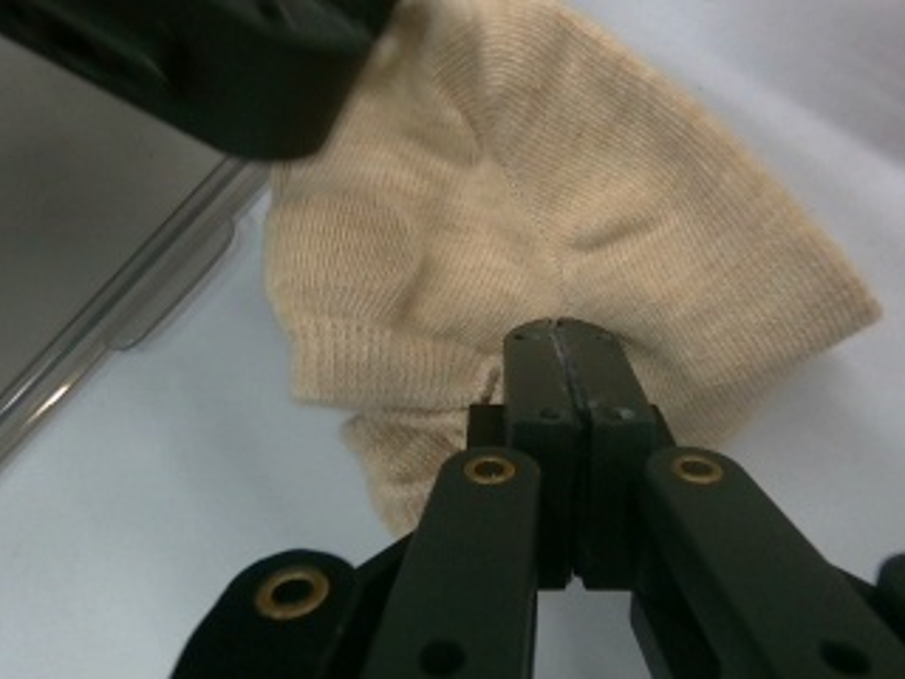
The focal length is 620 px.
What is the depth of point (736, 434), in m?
0.107
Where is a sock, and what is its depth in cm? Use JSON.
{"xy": [530, 213], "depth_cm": 9.6}
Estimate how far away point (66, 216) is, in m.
0.167
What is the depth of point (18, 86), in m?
0.189
